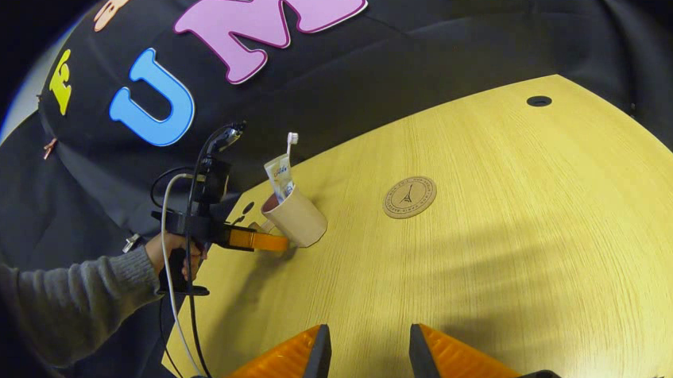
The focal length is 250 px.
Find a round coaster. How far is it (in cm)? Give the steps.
Pixel: (411, 195)
Endpoints: (384, 210), (435, 184)
Size in the image = sqrt((435 - 384)^2 + (210 - 184)^2) = 57 px
True size: about 9.2 cm
Distance from the camera = focal length * true size / size in the image = 250 * 9.2 / 57 = 40.4 cm
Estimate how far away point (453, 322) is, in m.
0.224
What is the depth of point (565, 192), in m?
0.242
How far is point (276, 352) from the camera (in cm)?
11.1
